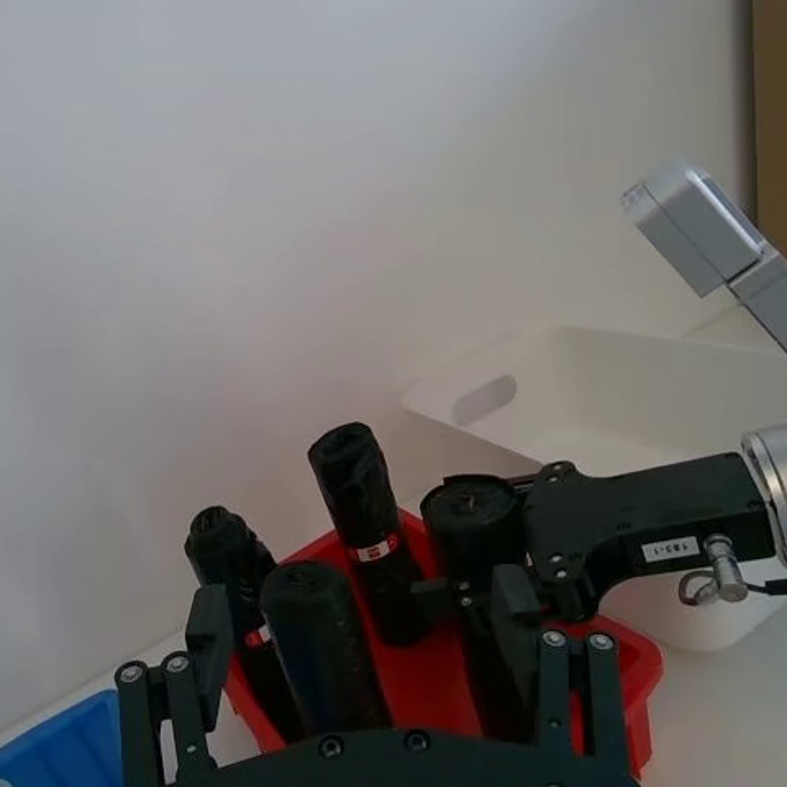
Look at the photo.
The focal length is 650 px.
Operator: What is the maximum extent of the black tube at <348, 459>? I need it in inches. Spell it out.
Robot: six inches
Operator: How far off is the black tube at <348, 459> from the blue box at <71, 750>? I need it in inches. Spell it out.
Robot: nine inches
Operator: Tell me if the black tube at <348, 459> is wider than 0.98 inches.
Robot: yes
